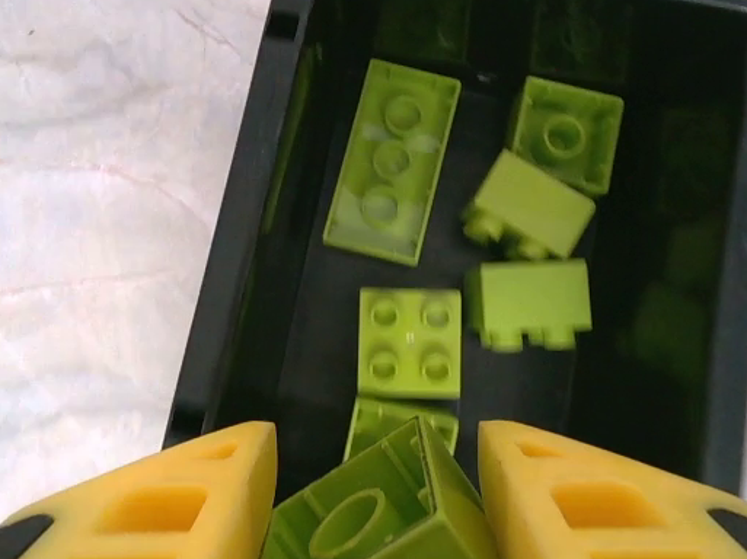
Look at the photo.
Hey, in this wrist-cam shot, is the lime green brick at (411, 328) down or up from the green lego at (385, 191)? Return JSON.
Answer: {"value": "down"}
Check this for me: is the green lego at (385, 191) wider than 6.9 cm? Return JSON.
Answer: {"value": false}
Based on the image, is the lime green brick at (411, 328) less than 6 cm across? Return JSON.
Answer: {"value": true}
